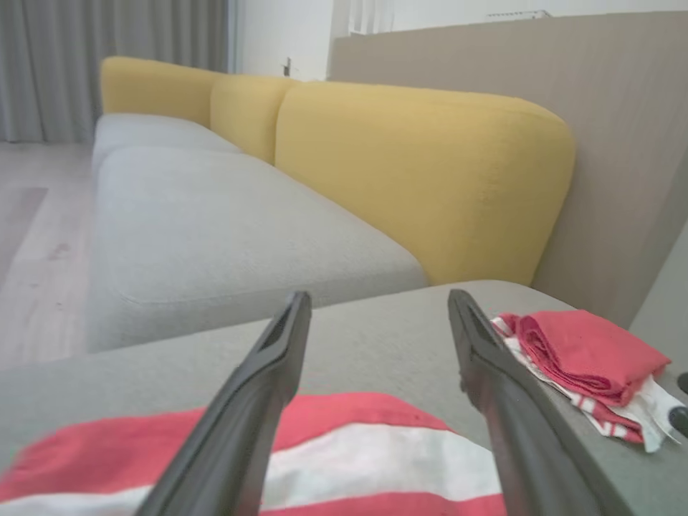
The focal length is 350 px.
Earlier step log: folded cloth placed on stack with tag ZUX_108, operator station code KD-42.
Between the spot located at (362, 451) and point (474, 479), how far is it, in inches? A rough figure will do.
Answer:
3
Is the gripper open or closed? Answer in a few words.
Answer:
The gripper is open.
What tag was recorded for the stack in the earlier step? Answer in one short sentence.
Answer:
The stack's tag was ZUX_108.
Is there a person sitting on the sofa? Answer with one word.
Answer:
No
I need to know if the spot located at (362, 451) is closer than 3 inches to the camera. Write 1 for yes and 0 for no.
Answer:
0
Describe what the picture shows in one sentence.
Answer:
Two dark gripper fingers reach over a grey surface with red and white striped fabric in front and a small stack of folded red and white cloth to the right, beside a grey sofa with a yellow backrest.
Depth of point (236, 102) from the viewer, in inches? A rough figure will do.
Answer:
76
